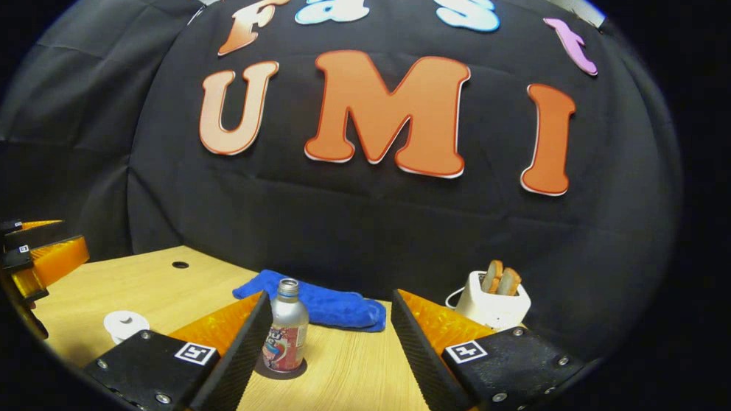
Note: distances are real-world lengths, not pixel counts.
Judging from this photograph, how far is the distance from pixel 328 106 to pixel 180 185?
493 mm

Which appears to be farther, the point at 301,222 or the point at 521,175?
the point at 301,222

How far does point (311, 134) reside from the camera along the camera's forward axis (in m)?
0.427

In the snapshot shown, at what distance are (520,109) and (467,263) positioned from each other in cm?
36.0

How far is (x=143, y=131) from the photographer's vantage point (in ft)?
1.468

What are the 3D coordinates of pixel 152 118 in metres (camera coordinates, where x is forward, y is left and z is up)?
(0.450, 0.645, 0.301)

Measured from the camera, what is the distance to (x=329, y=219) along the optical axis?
1.486 ft

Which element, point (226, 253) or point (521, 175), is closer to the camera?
point (521, 175)

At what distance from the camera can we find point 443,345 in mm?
83

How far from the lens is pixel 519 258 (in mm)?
396

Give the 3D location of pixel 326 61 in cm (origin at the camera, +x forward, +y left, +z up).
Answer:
(40.2, 7.0, 34.1)

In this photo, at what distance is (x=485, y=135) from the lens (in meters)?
0.376

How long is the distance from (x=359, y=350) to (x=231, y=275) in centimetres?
34.1

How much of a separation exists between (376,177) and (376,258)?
178 mm

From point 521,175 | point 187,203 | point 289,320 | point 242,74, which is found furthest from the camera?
point 187,203

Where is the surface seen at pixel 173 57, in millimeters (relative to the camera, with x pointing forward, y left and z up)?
(433, 626, 577)

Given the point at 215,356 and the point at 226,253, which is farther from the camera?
the point at 226,253

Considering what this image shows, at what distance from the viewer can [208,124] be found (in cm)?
47.2

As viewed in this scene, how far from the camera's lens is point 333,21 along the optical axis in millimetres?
409

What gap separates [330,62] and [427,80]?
20.3 centimetres

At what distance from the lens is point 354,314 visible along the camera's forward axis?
38.0 cm

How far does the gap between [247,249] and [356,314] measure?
0.311 m

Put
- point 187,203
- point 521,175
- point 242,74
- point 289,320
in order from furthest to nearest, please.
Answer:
point 187,203 → point 242,74 → point 521,175 → point 289,320
